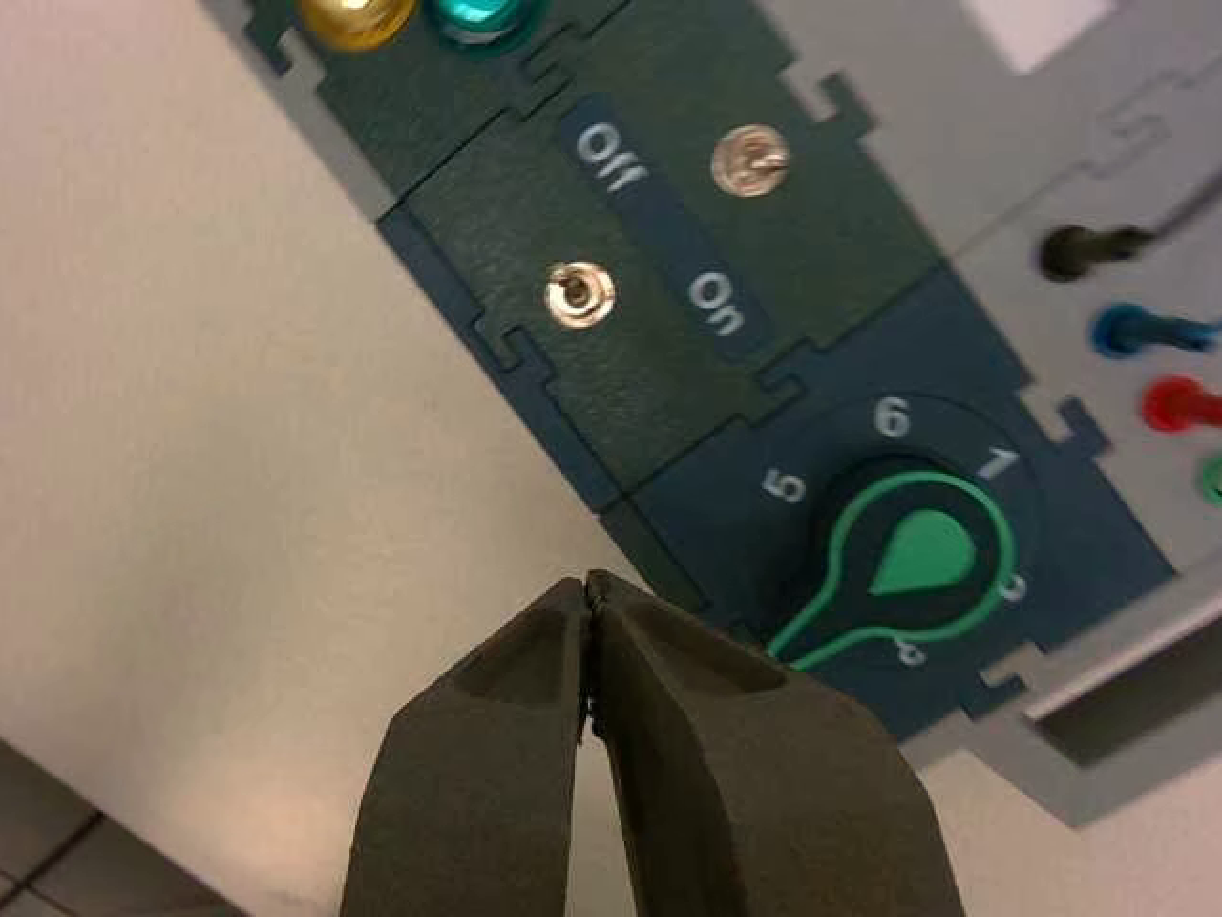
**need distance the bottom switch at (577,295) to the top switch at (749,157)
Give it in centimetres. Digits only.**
5.4

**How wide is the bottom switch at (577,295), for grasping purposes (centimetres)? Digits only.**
1.8

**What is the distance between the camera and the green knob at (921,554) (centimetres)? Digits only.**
18.9

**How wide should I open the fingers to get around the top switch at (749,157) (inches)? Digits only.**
0.7

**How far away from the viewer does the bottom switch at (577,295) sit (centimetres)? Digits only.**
21.2

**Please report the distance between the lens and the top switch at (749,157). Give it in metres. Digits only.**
0.201

